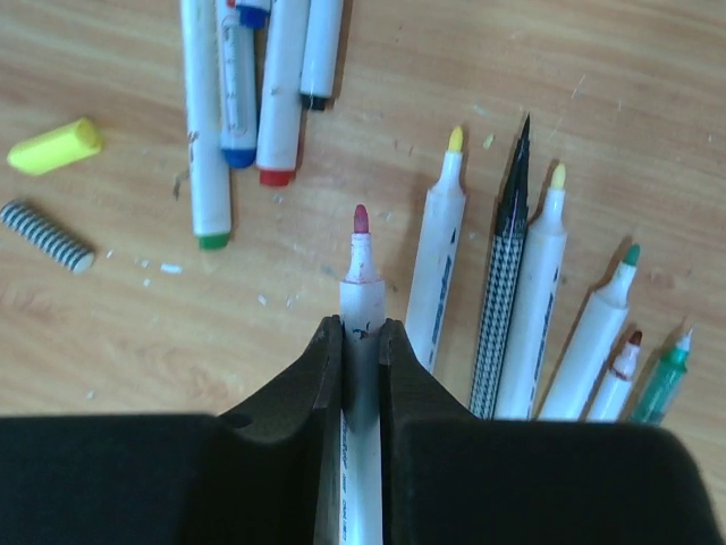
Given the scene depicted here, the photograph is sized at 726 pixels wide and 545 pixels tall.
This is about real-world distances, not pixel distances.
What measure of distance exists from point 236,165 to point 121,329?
9.3cm

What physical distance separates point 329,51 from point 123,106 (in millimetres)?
81

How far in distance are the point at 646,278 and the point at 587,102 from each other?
0.061m

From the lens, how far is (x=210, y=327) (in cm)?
19.8

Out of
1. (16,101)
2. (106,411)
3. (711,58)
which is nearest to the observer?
(711,58)

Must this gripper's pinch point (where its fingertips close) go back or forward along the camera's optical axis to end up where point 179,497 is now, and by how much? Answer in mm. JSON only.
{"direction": "back", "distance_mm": 111}

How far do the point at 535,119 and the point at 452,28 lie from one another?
3.8 centimetres

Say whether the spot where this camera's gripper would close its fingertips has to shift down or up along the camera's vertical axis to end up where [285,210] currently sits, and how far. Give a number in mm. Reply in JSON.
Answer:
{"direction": "up", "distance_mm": 41}

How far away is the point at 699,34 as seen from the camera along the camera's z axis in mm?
133

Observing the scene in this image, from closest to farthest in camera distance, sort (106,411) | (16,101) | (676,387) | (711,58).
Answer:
(711,58) < (676,387) < (16,101) < (106,411)

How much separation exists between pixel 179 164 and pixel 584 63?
5.48 inches

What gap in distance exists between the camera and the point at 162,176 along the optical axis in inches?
7.15

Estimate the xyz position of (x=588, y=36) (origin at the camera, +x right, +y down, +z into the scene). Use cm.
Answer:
(6.6, -6.9, 13.9)

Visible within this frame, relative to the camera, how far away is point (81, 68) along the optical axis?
175 mm

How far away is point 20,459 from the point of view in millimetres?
33

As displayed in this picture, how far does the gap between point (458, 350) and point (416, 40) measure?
0.106 meters

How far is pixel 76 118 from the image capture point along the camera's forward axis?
0.182m

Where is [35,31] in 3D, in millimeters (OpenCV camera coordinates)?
(-114, -84, 174)

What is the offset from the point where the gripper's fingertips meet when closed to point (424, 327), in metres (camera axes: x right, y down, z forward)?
(0.021, 0.001, 0.023)

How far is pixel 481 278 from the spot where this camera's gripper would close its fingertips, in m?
0.047

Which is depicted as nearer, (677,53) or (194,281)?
(677,53)

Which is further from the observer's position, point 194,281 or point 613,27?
point 194,281

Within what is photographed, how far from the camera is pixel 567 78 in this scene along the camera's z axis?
5.64 inches

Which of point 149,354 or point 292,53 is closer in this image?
point 292,53

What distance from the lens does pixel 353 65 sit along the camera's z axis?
0.509 feet

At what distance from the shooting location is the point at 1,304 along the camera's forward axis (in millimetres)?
217

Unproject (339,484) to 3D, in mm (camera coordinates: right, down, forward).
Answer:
(-6, 53, 121)
